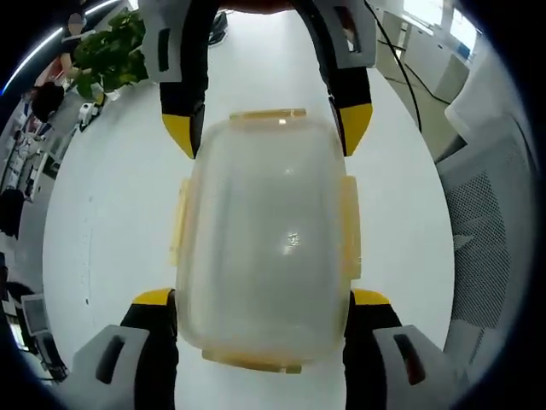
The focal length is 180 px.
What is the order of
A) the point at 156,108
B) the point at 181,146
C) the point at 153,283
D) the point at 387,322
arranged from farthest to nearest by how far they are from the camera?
the point at 156,108 > the point at 153,283 > the point at 181,146 > the point at 387,322

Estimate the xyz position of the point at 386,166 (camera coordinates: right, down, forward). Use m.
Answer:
(0.137, -0.048, 0.177)

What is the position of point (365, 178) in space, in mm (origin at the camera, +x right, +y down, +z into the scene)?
(105, -30, 177)

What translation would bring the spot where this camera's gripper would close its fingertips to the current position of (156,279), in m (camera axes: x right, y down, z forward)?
(-0.133, 0.037, 0.049)

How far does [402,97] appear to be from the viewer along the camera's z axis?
117.1 centimetres

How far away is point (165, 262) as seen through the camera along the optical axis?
17.8cm

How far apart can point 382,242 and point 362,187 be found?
0.061 meters

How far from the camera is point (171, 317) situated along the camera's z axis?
0.068 metres

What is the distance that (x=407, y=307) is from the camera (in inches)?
4.94

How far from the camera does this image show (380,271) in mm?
145

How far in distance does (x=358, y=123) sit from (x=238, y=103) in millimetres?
209

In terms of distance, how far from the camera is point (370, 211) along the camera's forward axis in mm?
165

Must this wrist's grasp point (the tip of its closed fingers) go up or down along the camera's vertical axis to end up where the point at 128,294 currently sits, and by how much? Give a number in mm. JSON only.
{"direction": "down", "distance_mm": 71}

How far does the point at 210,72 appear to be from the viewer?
29.4cm

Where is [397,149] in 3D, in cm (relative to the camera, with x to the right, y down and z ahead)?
(16.5, -7.4, 18.2)

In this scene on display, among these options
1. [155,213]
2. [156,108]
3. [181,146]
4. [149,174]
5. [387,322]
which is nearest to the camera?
[387,322]

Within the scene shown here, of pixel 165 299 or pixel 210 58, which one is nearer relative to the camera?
pixel 165 299

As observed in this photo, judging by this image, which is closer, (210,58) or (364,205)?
(364,205)

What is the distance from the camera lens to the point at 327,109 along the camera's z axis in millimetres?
213

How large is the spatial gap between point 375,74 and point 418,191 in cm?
25.1

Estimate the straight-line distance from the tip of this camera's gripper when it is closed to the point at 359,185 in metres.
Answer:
0.133

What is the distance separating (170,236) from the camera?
0.617 feet

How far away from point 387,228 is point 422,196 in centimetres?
7.1

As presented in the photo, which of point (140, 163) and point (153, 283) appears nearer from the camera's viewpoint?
point (153, 283)

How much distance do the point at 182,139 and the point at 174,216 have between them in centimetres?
11.9

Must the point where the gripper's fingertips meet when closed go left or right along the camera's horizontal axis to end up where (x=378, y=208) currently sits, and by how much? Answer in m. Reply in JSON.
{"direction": "right", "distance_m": 0.116}

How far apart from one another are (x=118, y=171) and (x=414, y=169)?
473 millimetres
